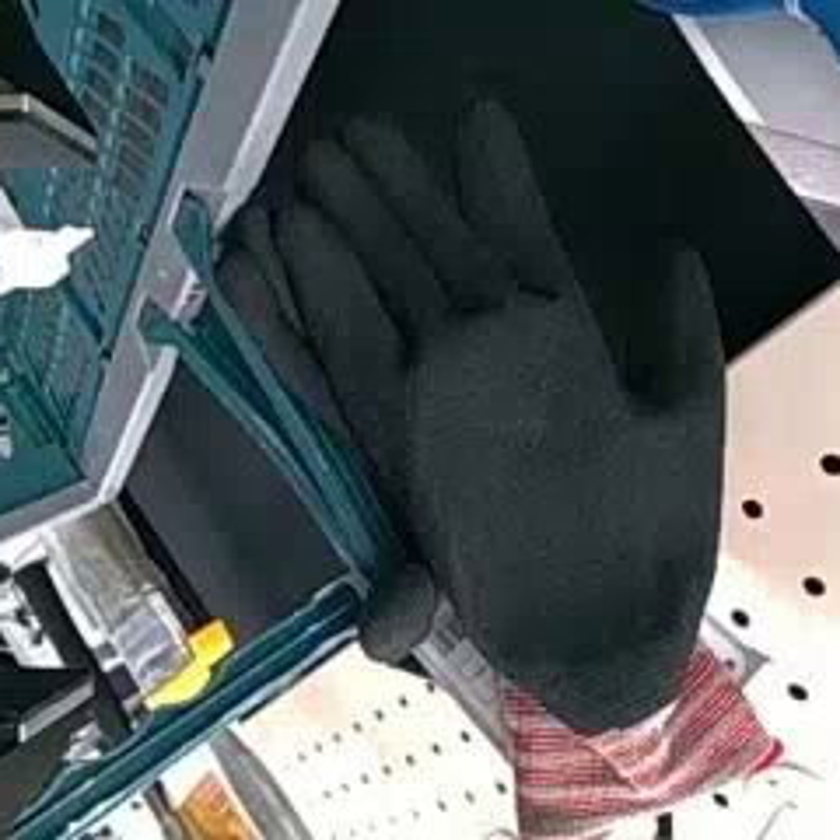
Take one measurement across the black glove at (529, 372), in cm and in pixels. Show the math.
Actual span ≈ 17.0 cm
Endpoints: (353, 127), (701, 609)
Span in pixels = √((701 − 353)² + (609 − 127)²) = 594 px
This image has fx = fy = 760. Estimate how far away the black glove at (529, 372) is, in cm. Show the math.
Distance from the camera = focal length × actual span ÷ span in pixels = 760 × 17.0 ÷ 594 = 21.8 cm
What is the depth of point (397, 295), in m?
0.214
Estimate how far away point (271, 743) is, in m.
0.525
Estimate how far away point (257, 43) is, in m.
0.180
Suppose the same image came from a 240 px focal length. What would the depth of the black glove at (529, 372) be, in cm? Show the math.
Distance from the camera = focal length × actual span ÷ span in pixels = 240 × 17.0 ÷ 594 = 6.9 cm
